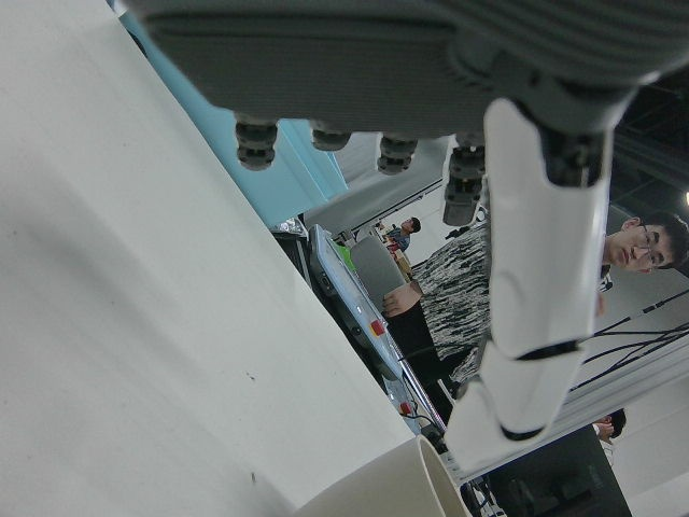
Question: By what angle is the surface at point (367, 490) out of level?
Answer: About 84°

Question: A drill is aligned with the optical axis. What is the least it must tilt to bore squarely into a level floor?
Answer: About 83°

